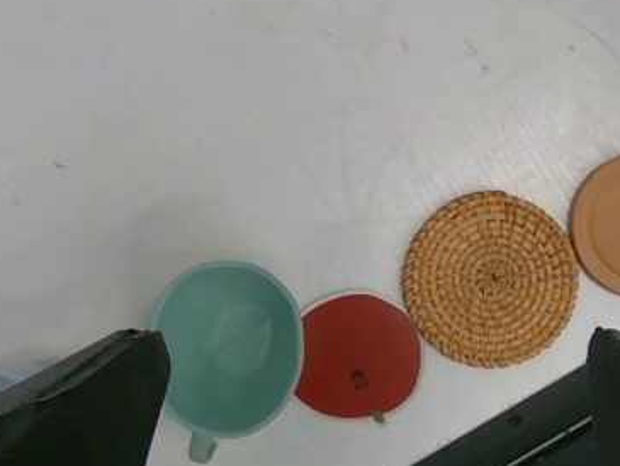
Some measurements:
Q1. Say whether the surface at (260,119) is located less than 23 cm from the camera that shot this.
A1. no

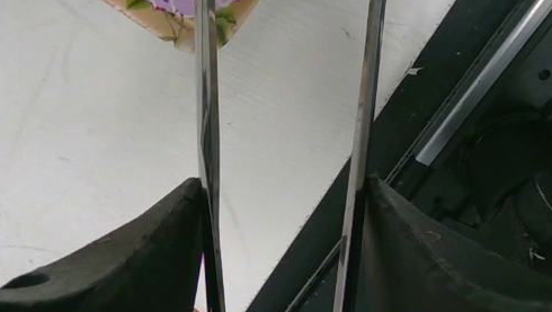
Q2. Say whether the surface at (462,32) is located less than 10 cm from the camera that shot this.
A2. no

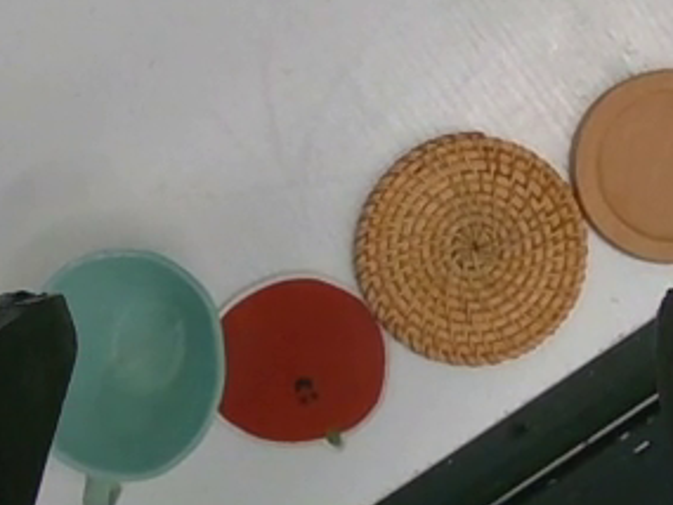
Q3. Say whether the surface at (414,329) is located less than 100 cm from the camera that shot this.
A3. yes

